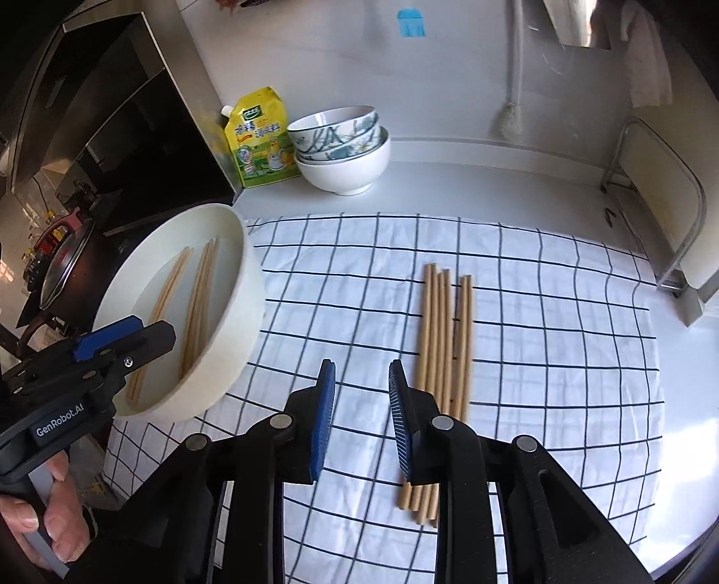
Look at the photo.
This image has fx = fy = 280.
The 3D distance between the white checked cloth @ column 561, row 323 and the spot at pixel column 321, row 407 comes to 0.259 m.
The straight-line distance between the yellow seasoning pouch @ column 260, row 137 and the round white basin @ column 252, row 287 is 0.319 m.
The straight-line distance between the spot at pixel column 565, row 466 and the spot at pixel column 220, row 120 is 0.665 m.
